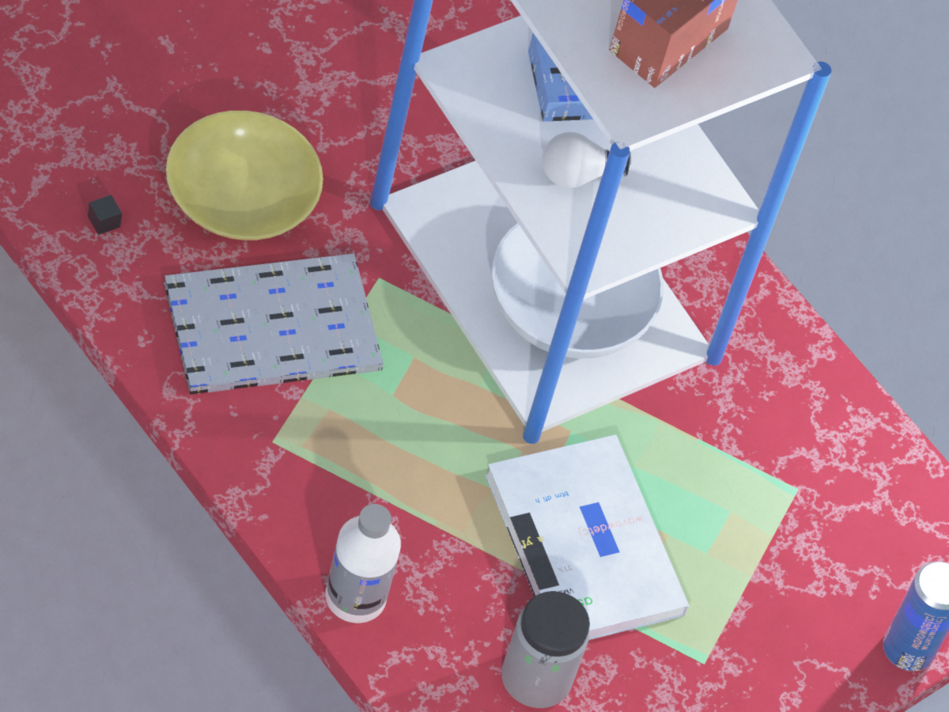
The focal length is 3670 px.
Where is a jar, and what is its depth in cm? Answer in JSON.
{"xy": [546, 649], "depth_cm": 343.5}
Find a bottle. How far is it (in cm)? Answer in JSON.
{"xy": [363, 566], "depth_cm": 346.2}
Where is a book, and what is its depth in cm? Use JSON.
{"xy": [272, 323], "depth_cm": 370.7}
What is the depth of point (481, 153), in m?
3.56
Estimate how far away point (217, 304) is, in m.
3.71
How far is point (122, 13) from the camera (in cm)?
390.9
